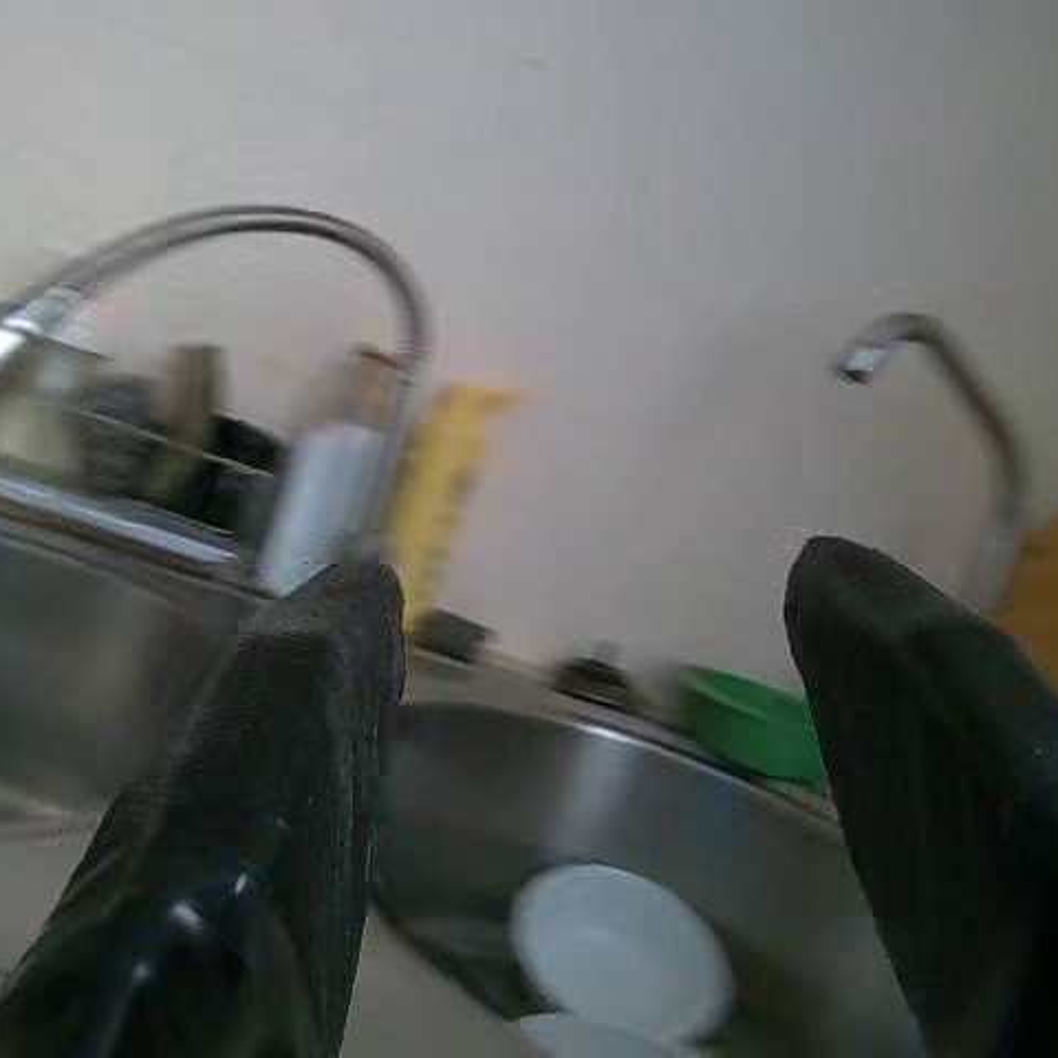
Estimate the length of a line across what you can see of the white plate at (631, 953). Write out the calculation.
Actual size ≈ 15.3 cm
Opposite edges: (511, 912), (733, 988)
Size in pixels = √((733 − 511)² + (988 − 912)²) = 235 px
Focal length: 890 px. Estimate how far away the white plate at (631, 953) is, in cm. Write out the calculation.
Distance from the camera = focal length × actual size / size in pixels = 890 × 15.3 / 235 = 57.9 cm
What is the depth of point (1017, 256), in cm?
82.8
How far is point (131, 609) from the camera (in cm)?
56.1
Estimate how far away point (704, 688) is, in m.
0.652
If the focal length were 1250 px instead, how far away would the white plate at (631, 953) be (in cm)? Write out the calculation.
Distance from the camera = focal length × actual size / size in pixels = 1250 × 15.3 / 235 = 81.4 cm
